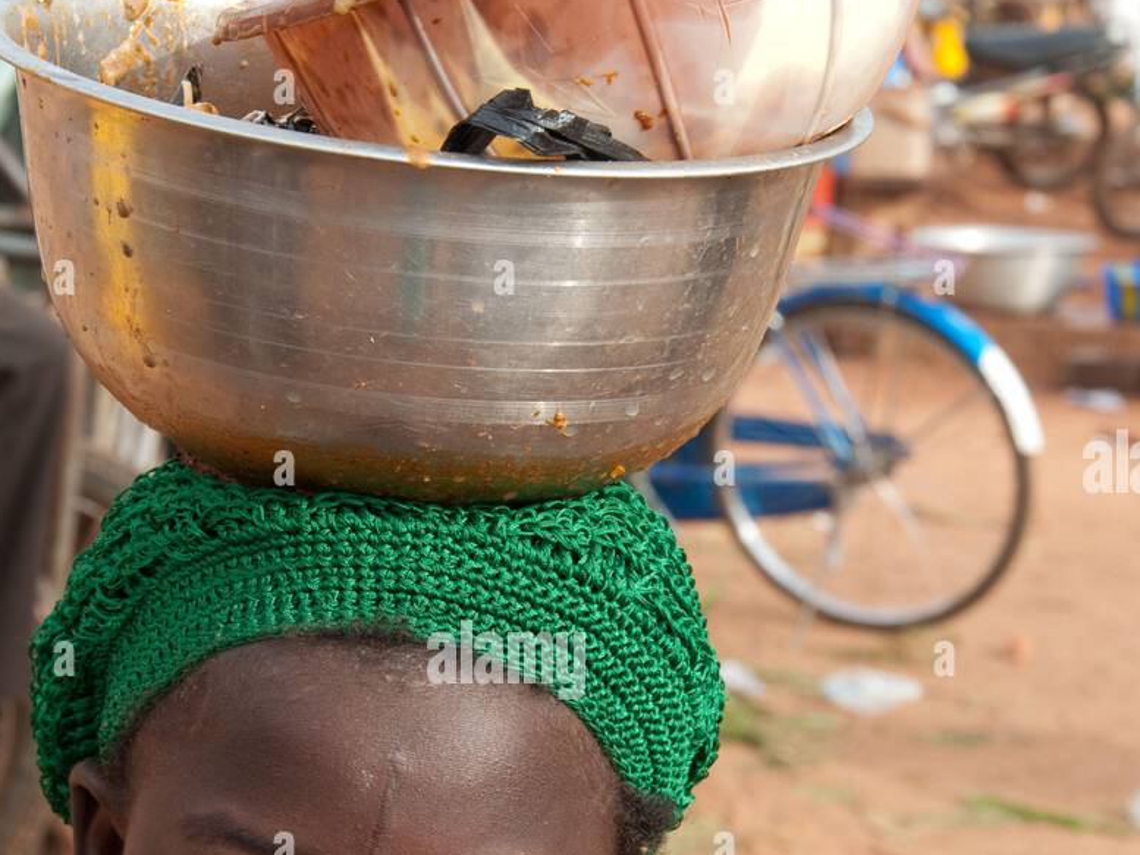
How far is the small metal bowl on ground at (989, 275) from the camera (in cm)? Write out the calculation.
Opposite edges: (907, 239), (1090, 249)
Actual size ≈ 21.1 cm
Size in the image = sqrt((1090 - 907)^2 + (249 - 239)^2) = 183 px
Focal length ≈ 6080 px
Distance from the camera = focal length * actual size / size in the image = 6080 * 21.1 / 183 = 701.0 cm
